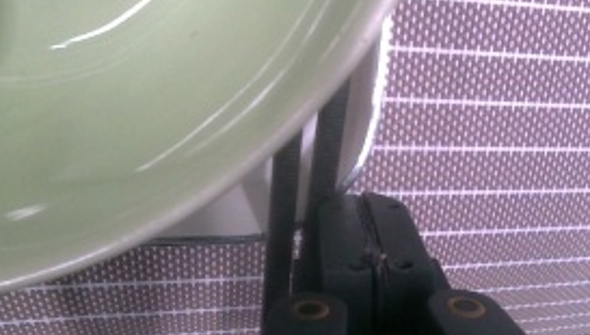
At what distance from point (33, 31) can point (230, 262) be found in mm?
71

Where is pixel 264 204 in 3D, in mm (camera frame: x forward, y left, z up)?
(114, 7, -9)

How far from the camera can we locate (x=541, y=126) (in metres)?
0.133

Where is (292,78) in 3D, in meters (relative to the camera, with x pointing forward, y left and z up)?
(0.053, 0.000, 0.010)

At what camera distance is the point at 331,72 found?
50 millimetres

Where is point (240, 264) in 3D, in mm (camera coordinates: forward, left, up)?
(131, 15, -27)

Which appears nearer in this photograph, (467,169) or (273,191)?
(273,191)

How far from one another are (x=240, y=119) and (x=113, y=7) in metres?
0.054

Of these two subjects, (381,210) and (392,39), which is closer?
(381,210)

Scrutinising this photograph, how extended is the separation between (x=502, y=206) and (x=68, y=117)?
11.8cm

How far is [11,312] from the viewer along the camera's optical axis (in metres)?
0.125

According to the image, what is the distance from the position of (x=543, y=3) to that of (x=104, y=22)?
10.7cm

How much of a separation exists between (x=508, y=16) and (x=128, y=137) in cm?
10.2

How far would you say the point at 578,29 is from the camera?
0.127 metres

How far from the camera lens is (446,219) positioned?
13.7 cm

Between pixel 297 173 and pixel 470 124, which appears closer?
pixel 297 173

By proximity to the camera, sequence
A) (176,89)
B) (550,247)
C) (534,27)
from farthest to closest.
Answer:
(550,247), (534,27), (176,89)

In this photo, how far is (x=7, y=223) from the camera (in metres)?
0.058

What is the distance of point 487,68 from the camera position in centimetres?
12.6

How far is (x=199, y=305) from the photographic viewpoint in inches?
5.35

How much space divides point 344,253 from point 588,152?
10.0cm

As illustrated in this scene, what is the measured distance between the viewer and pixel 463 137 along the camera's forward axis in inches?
5.11

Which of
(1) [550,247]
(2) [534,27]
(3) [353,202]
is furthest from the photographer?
(1) [550,247]
